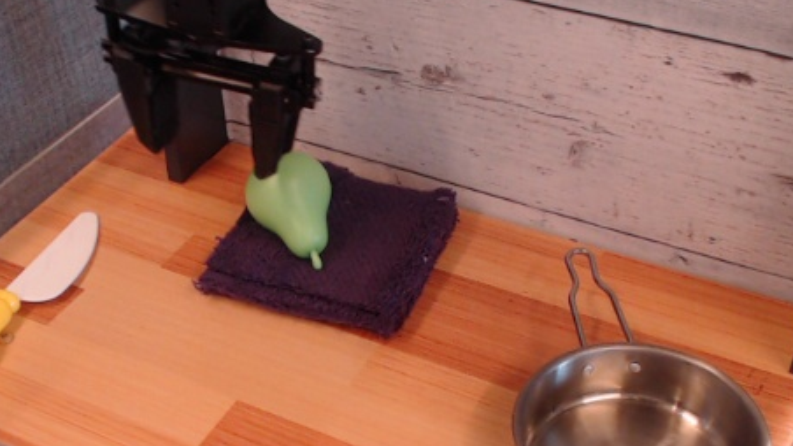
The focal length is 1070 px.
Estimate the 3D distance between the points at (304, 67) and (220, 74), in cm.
4.0
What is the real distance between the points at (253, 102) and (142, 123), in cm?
6.2
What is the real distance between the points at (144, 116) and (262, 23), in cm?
7.1
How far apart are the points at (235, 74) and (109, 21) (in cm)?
6.1
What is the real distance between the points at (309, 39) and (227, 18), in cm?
3.5
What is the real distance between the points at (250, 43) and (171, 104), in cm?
7.4
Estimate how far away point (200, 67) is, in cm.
46.9
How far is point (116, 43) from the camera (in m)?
0.48
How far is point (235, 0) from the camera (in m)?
0.45
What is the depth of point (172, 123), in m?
0.51
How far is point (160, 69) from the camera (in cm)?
47.6
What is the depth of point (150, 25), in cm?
45.6
